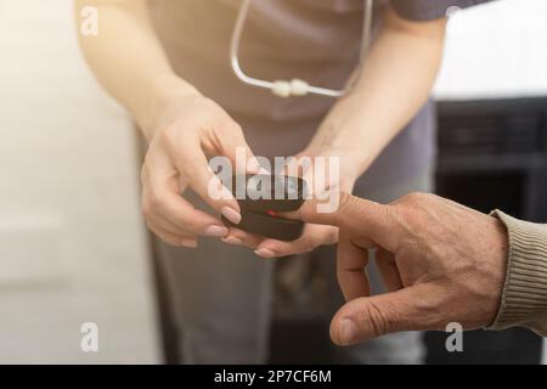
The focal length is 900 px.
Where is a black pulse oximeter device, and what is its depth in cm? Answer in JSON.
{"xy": [269, 204], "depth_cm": 58.1}
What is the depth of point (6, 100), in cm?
68.0
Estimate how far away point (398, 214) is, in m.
0.592
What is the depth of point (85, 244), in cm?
75.0
